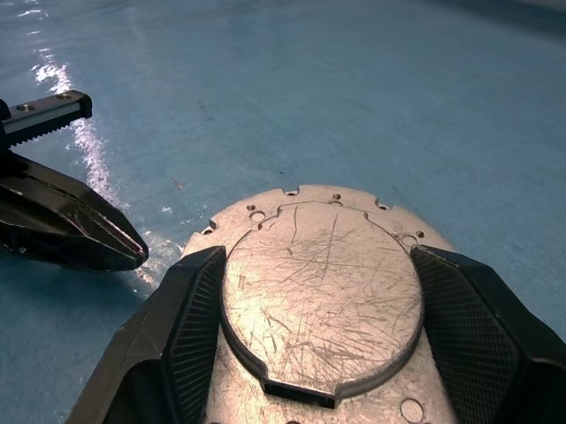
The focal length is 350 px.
Does the surface at column 466, row 214 or the lid near column 323, row 292 sit farther from the camera? Reply in plain English.
Answer:
Seen from the camera, of the surface at column 466, row 214 and the lid near column 323, row 292 the further one is the surface at column 466, row 214.
Find the real distance, not the image one, between the surface at column 310, row 286 and the surface at column 31, row 277. Use cm. Reply in plain English.
Answer:
Taking depth into account, the surface at column 310, row 286 and the surface at column 31, row 277 are 12.7 cm apart.
60 cm — is the surface at column 291, row 91 closer than that to the camera? Yes or no?
Answer:
Yes.
Give me the range from the camera to the surface at column 309, row 155. Use cm. Reply in plain English.
Answer:
The depth of the surface at column 309, row 155 is 21.4 cm.
Estimate the camera's range to the surface at column 310, row 286. Use cm. Reply in plain English.
Answer:
Relative to the camera, the surface at column 310, row 286 sits at a depth of 9.5 cm.
Say which is more distant from the camera: the surface at column 25, row 347 or the surface at column 198, row 277. Reply in plain English.
Answer:
Looking at the surface at column 25, row 347 and the surface at column 198, row 277, the one further back is the surface at column 25, row 347.
